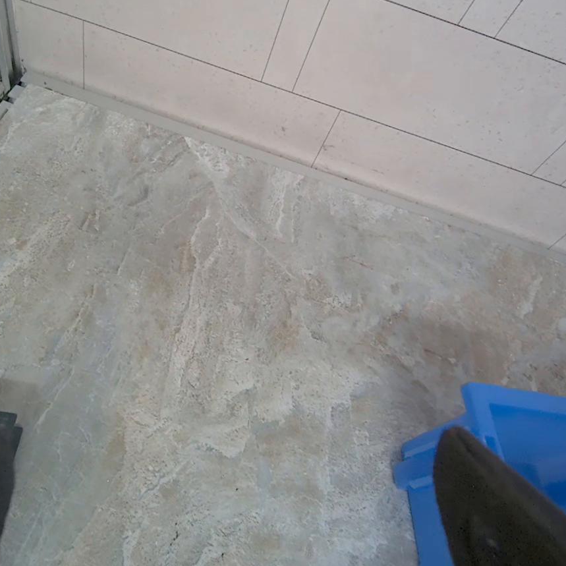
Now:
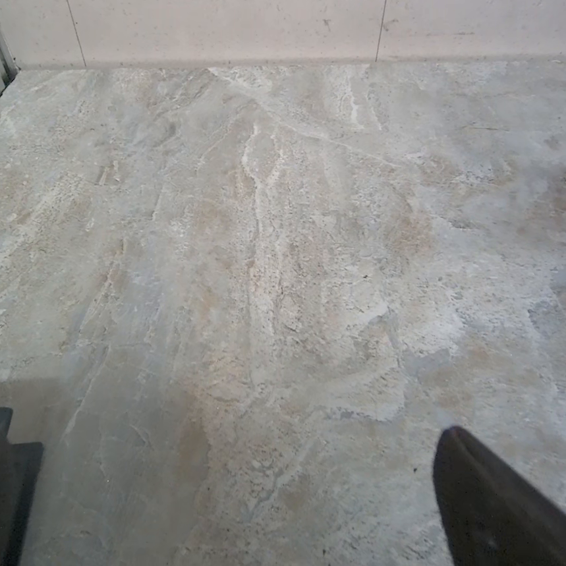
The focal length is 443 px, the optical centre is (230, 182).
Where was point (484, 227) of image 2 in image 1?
[329, 342]
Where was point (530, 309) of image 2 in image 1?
[333, 406]
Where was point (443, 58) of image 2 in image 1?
[358, 180]
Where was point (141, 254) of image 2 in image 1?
[104, 302]
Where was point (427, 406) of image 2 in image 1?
[255, 454]
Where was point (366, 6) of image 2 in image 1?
[314, 129]
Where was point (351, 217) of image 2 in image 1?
[251, 311]
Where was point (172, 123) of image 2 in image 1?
[147, 186]
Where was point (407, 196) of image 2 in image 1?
[291, 304]
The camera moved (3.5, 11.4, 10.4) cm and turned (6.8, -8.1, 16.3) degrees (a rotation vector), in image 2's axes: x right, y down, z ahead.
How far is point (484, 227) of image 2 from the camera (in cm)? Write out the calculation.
Same point in image 1: (329, 342)
Lens distortion: small, but non-square pixels can throw off triangulation
Depth by eye ≈ 25.1 cm
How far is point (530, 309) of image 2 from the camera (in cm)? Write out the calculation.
Same point in image 1: (333, 406)
Lens distortion: small, but non-square pixels can throw off triangulation
Depth by eye ≈ 21.5 cm
